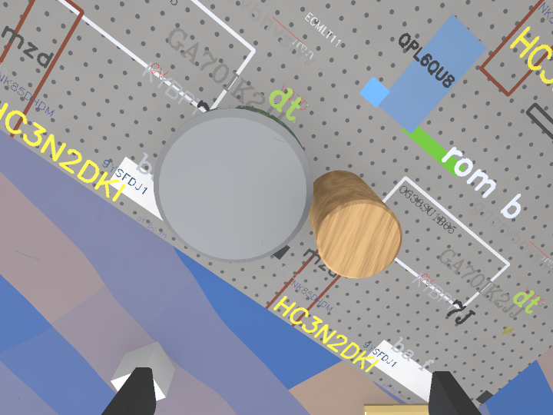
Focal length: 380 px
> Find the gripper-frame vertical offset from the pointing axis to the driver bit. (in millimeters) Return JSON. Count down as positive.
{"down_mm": 138}
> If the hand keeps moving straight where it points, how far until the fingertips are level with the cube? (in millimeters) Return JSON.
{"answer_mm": 113}
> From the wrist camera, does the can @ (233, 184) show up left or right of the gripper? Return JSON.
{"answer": "left"}
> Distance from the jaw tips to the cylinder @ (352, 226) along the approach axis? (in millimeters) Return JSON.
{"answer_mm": 69}
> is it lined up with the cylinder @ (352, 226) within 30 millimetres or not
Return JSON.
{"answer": false}
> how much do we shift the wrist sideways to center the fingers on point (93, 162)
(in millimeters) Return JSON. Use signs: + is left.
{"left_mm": 118}
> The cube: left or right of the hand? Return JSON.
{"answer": "left"}
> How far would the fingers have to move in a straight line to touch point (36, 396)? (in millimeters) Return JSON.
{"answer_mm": 261}
